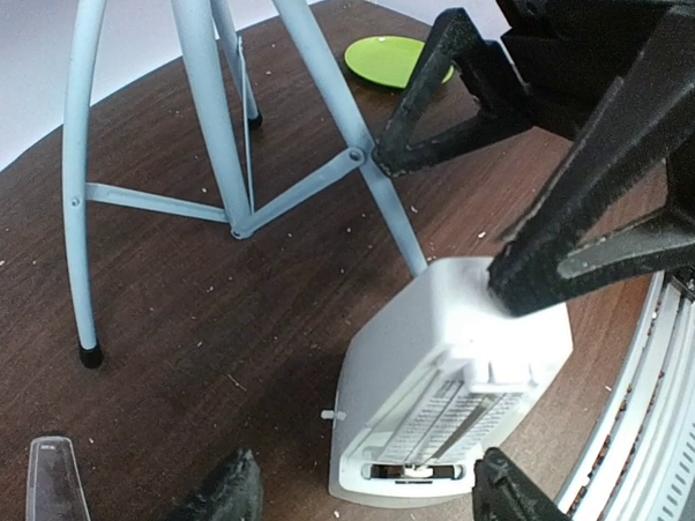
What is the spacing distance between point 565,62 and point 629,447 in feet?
1.008

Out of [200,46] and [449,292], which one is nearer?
[449,292]

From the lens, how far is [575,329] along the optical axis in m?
0.302

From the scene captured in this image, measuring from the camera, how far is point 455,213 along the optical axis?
0.365 meters

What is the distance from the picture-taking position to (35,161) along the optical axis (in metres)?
0.394

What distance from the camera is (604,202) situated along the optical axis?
66 millimetres

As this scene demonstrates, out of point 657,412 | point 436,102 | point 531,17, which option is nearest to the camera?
point 531,17

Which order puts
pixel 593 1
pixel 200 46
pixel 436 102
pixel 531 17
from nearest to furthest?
1. pixel 593 1
2. pixel 531 17
3. pixel 200 46
4. pixel 436 102

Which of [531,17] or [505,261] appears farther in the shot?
[531,17]

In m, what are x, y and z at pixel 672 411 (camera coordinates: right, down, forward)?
(0.301, 0.140, 0.254)

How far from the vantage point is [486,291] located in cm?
9.1

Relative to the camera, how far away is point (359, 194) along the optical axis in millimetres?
372

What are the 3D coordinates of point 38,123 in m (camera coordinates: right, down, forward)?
(-0.444, -0.198, 0.415)

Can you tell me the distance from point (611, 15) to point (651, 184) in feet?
1.631

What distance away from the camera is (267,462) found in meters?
0.240

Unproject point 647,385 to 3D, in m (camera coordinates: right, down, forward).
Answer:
(0.275, 0.114, 0.272)

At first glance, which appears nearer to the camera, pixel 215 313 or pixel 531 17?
pixel 531 17

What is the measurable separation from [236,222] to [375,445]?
0.674ft

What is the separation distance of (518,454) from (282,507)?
0.573 ft

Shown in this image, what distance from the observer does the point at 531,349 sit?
85mm

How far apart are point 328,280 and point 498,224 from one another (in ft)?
0.575

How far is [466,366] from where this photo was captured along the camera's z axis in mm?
88

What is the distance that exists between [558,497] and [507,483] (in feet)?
0.769
